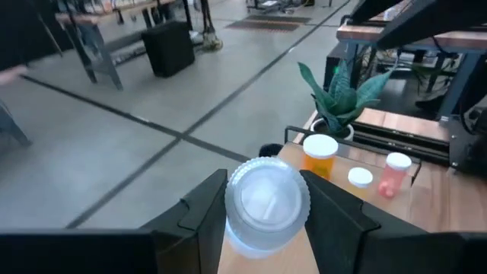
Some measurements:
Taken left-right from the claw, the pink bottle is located eighteen centimetres to the right.
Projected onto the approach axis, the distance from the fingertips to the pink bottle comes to eighteen centimetres.
